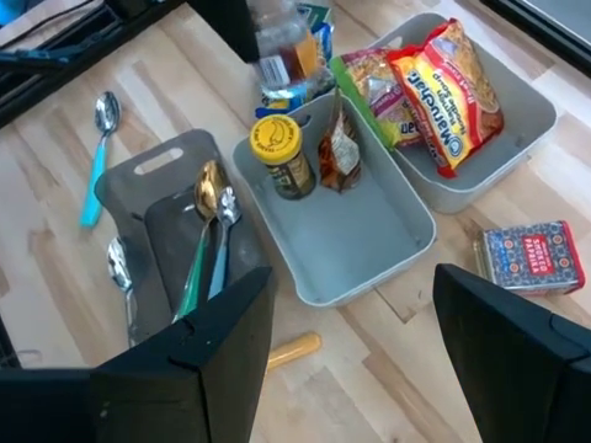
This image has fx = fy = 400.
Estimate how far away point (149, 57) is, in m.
0.582
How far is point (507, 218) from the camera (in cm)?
42.9
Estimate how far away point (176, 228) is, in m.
0.477
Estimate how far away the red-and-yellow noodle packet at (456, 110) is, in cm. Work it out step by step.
Actual span ≈ 12.0 cm
Opposite edges: (425, 41), (474, 150)
Span in pixels = sqrt((474 - 425)^2 + (150 - 41)^2) = 120 px
Depth = focal length * actual span / span in pixels = 400 * 12.0 / 120 = 40.0 cm
